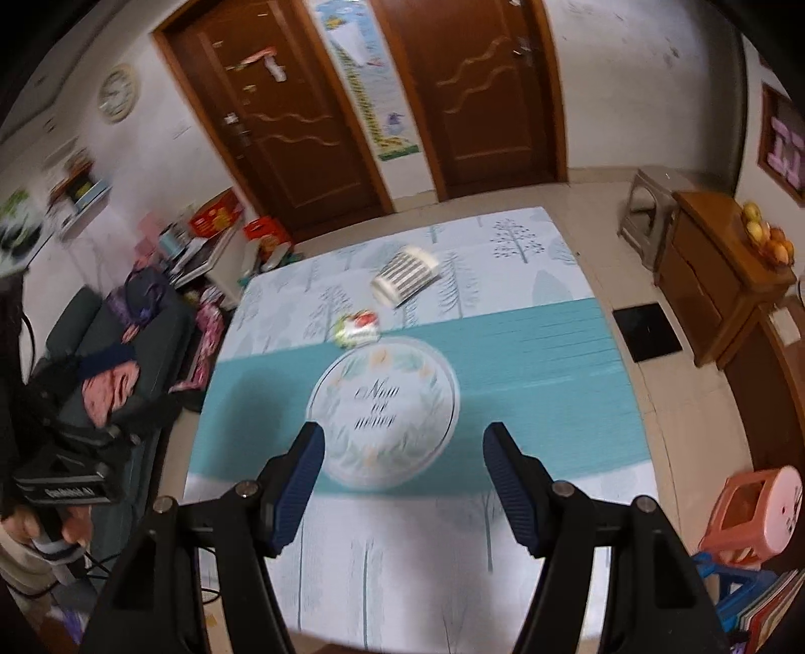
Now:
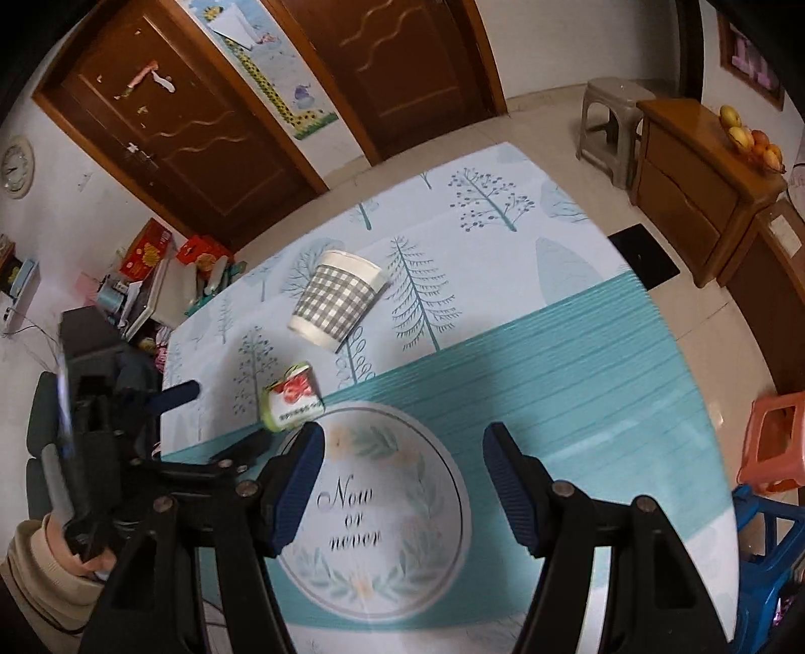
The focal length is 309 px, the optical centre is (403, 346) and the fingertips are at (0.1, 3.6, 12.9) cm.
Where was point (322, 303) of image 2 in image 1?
[399, 272]
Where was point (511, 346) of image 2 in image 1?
[506, 323]
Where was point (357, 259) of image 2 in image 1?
[427, 254]
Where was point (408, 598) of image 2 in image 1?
[401, 467]
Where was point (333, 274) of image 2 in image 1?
[409, 259]
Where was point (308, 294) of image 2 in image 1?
[389, 266]
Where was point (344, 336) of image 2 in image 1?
[404, 299]
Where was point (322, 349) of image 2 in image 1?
[386, 304]
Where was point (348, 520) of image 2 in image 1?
[374, 407]
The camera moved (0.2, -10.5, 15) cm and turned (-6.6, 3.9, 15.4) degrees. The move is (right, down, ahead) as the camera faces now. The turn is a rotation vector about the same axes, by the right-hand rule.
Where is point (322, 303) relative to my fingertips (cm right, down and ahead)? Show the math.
Match in image 1: (399, 272)
Lens distortion: small
With the camera's turn undone = (399, 272) rotated by (6.6, -3.9, -15.4) degrees = (352, 240)
Disparity in y = 240 - 303 = -63 px
Pixels from centre = 240 - 346 = -106 px
Depth = (focal length * move down - pixels from centre * move ahead) / disparity = (309 * (-10.5) - (-106) * 15) / (-63) = (-3244.5 - (-1590)) / (-63) = -1654.5 / (-63) = 26.3 cm
Right of the camera: about -7.1 cm
Down from the camera: about -3.8 cm
From the fingertips = (right, down, depth) - fingertips = (-7.1, -3.8, 26.3) - (0.1, 3.6, 12.9) = (-7.2, -7.4, 13.4) cm
Is that point where the fingertips would close? no
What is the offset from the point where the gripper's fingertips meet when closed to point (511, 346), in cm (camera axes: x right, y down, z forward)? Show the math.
Match in image 1: (506, 323)
Lens distortion: small
With the camera's turn undone = (506, 323) rotated by (6.6, -3.9, -15.4) degrees = (471, 264)
Disparity in y = 264 - 346 = -82 px
Pixels from centre = 264 - 346 = -82 px
Depth = (focal length * move down - pixels from centre * move ahead) / disparity = (309 * (-10.5) - (-82) * 15) / (-82) = (-3244.5 - (-1230)) / (-82) = -2014.5 / (-82) = 24.6 cm
Right of the camera: about 9.0 cm
Down from the camera: about 0.0 cm
From the fingertips = (right, down, depth) - fingertips = (9.0, 0.0, 24.6) - (0.1, 3.6, 12.9) = (8.9, -3.6, 11.7) cm
Is that point where the fingertips would close? no
